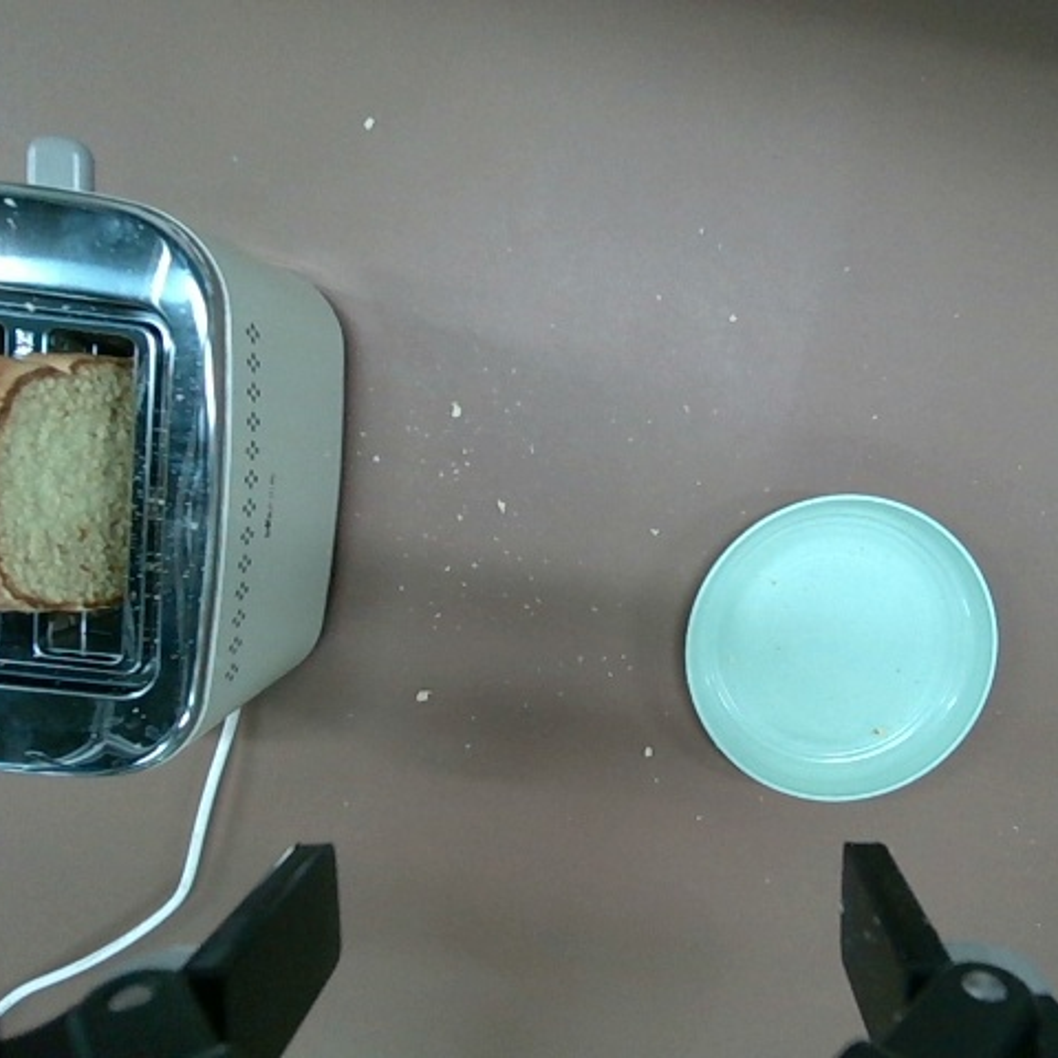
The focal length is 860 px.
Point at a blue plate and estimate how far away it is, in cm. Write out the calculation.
Location: (843, 627)
Edges: (686, 648), (995, 648)
Size in pixels = 995 - 686 = 309 px
True size ≈ 19.8 cm
Depth = focal length * true size / size in pixels = 860 * 19.8 / 309 = 55.1 cm
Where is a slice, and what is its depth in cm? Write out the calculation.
Location: (38, 428)
Edges: (37, 355), (37, 609)
Size in pixels = 609 - 355 = 254 px
True size ≈ 9.9 cm
Depth = focal length * true size / size in pixels = 860 * 9.9 / 254 = 33.5 cm
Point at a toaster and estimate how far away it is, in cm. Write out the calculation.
Location: (49, 265)
Edges: (138, 206), (138, 768)
Size in pixels = 768 - 206 = 562 px
True size ≈ 23.8 cm
Depth = focal length * true size / size in pixels = 860 * 23.8 / 562 = 36.4 cm
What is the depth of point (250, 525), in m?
0.394
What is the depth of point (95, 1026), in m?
0.098
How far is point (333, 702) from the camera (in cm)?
55.3
